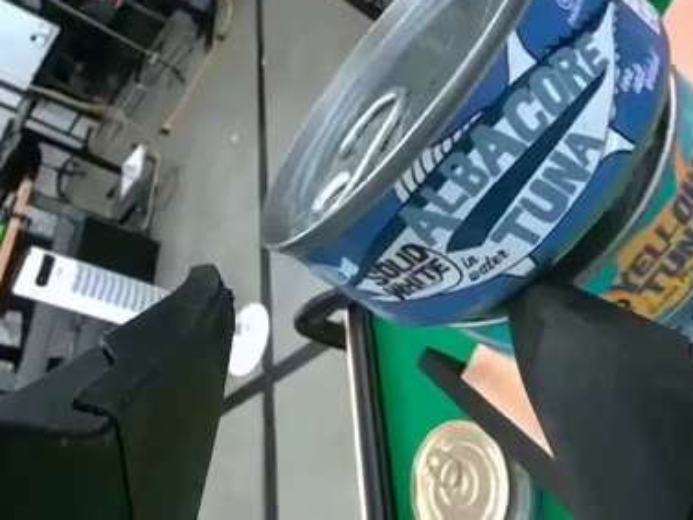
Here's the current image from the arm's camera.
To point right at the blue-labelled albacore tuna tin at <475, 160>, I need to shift two centimetres to the right and three centimetres up.
